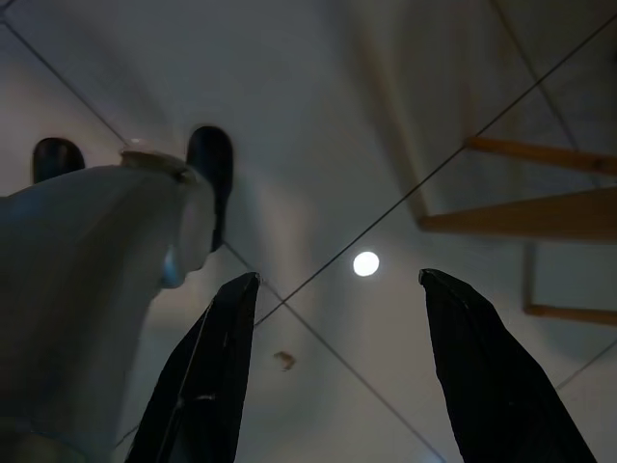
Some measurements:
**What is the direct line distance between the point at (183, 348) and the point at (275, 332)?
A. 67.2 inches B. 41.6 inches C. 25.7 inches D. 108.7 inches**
C

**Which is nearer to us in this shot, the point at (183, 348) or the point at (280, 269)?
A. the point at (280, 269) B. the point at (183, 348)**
B

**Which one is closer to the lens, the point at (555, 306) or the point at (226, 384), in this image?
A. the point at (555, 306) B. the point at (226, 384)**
B

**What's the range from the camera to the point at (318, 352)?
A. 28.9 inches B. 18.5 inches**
A

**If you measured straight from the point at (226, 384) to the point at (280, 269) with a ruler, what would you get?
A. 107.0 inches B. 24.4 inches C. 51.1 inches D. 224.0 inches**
B

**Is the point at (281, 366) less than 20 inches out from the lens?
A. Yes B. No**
B

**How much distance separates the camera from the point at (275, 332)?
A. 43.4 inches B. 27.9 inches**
B

